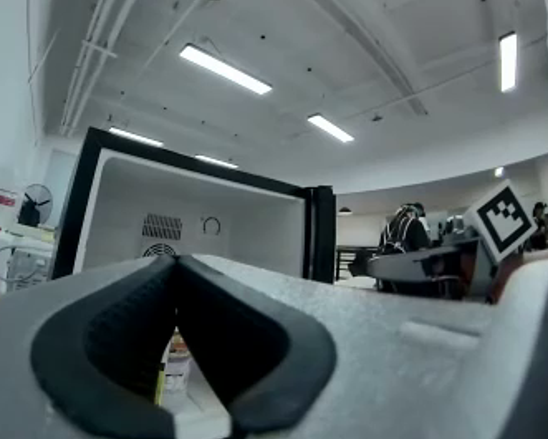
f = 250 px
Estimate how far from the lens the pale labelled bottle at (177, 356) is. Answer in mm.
387 mm
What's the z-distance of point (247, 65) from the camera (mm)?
3353 mm
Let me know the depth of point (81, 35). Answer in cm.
180.2 cm
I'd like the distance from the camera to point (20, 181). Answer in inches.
44.9 in
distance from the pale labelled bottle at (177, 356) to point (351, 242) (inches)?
259.7 in
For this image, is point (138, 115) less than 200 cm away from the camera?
No
